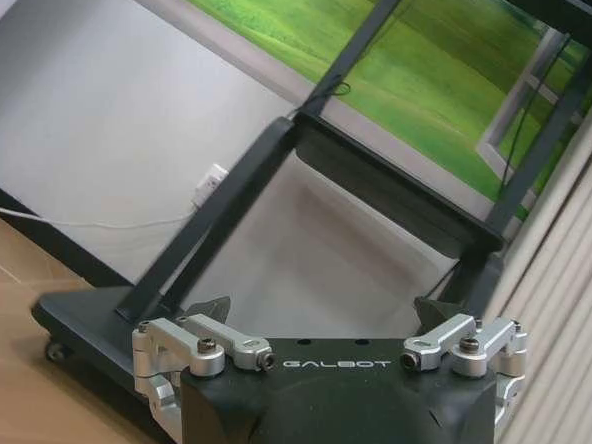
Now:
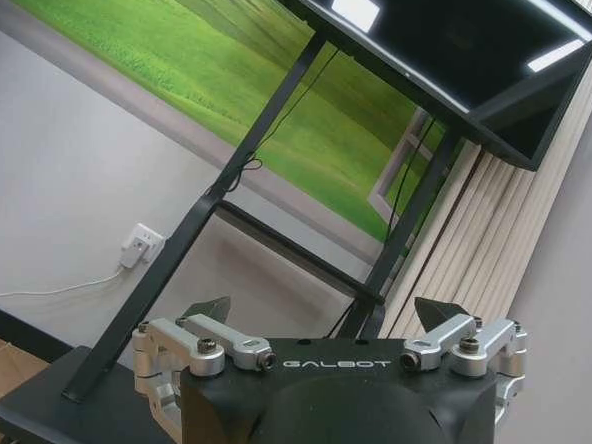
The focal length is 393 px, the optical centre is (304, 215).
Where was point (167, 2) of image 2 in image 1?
out of view
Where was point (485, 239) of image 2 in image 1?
out of view
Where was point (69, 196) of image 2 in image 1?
[148, 134]
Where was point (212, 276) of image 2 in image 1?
[289, 226]
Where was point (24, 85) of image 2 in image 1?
[115, 27]
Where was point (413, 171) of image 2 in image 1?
[532, 117]
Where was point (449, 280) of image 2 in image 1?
[589, 243]
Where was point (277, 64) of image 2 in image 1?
[369, 0]
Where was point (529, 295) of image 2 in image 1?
out of view
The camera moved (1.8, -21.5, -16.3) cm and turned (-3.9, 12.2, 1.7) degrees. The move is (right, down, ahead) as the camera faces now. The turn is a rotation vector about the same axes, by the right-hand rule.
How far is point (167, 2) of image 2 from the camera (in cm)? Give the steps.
Match in image 1: out of view, so can't triangulate
Estimated depth ≈ 118.4 cm
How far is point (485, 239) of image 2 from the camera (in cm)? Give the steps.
Match in image 1: out of view, so can't triangulate
Estimated depth ≈ 123.1 cm
